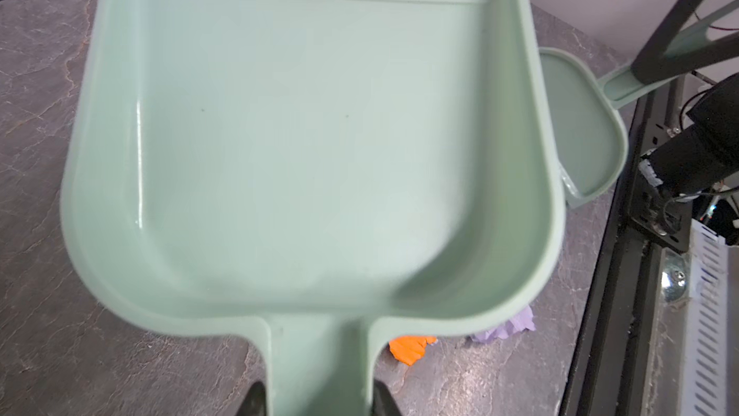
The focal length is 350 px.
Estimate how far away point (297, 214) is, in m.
0.121
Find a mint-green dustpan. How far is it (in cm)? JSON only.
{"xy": [314, 197], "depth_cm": 12.2}
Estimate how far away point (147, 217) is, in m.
0.118
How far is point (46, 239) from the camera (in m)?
0.291
